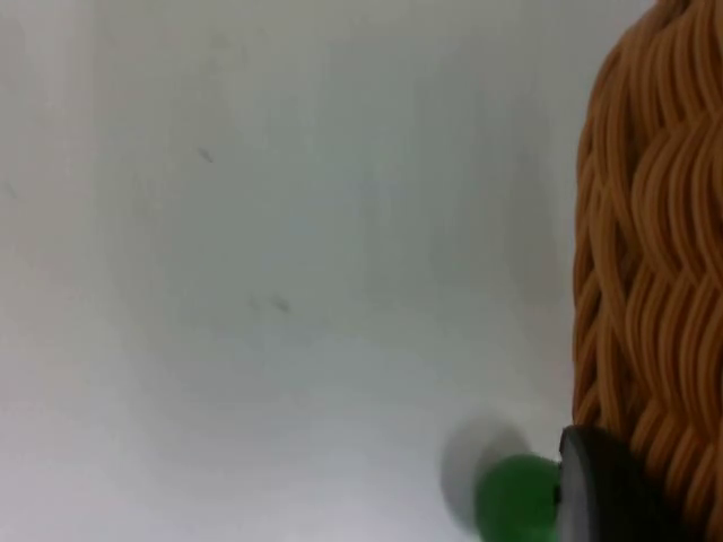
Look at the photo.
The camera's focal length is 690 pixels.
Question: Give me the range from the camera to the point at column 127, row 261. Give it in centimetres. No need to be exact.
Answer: 24

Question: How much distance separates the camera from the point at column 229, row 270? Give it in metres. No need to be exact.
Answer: 0.25

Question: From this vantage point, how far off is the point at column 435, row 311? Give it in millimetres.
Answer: 276

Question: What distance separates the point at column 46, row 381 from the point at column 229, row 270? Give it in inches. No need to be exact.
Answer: 3

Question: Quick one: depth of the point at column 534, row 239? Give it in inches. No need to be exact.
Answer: 11

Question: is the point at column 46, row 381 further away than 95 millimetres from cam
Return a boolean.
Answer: true

